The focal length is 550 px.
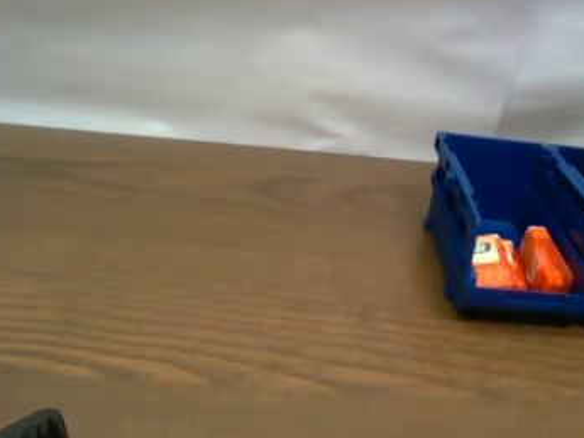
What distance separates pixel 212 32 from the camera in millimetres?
567

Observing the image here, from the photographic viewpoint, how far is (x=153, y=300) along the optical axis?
38.5 cm

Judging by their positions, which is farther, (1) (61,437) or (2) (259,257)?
(2) (259,257)

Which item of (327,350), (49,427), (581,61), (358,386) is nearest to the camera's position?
(49,427)

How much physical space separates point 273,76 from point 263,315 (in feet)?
0.976

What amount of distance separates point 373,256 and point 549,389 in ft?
0.559

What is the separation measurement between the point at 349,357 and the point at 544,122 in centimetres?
38.8

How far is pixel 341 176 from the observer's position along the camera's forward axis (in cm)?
57.6

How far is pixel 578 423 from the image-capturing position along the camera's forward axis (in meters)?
0.308

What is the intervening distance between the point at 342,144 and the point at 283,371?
33.9cm

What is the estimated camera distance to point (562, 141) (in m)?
0.595

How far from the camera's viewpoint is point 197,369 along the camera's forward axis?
33.1cm

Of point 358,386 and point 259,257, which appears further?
point 259,257

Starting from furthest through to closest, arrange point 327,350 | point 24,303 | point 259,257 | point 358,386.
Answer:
point 259,257, point 24,303, point 327,350, point 358,386

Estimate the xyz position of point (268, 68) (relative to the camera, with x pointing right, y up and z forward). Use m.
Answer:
(-0.023, 0.156, 0.580)

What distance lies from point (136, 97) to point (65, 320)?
0.316m

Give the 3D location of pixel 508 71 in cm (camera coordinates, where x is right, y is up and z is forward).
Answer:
(22.3, 15.1, 55.7)

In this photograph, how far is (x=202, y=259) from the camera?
42.9 cm

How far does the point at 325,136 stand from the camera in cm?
61.3

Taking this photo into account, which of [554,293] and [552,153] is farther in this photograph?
[552,153]

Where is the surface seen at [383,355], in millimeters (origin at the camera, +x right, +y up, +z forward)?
(60, -89, 350)

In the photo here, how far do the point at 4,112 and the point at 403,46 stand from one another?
437 mm

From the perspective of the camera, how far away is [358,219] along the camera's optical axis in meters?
0.499
